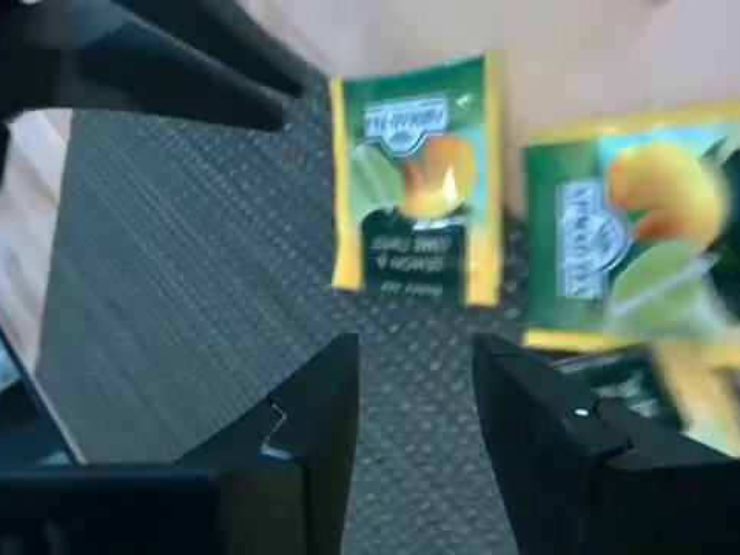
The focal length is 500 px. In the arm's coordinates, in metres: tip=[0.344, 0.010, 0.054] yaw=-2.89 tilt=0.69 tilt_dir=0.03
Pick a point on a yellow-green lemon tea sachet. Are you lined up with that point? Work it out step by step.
Yellow-green lemon tea sachet: pixel (417, 121)
Where the gripper would land if lowered vertically: (529, 307)
Gap right in the picture ≈ -0.041 m
Gap up in the picture ≈ 0.055 m
Picture right, in the arm's axes = (cos(yaw), sin(yaw)) = (cos(-2.89), sin(-2.89)) = (-0.969, -0.249)
Picture up, in the arm's axes = (-sin(yaw), cos(yaw)) = (0.249, -0.969)
Move = gap right × picture right + gap up × picture up = -0.041 × (-0.969, -0.249) + 0.055 × (0.249, -0.969) = (0.053, -0.043) m
New position = tip + move = (0.344, 0.010) + (0.053, -0.043) = (0.397, -0.033) m
Distance to move = √(0.053² + (-0.043)²) = 0.068 m
Lined up (within 0.02 m)? 0.068 ≥ 0.02, so no
